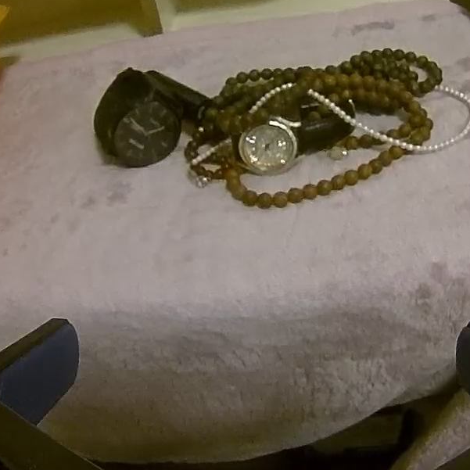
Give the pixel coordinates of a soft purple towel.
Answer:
(191, 270)
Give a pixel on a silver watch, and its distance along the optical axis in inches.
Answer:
(269, 145), 12.4 inches
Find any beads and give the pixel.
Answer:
(331, 106)
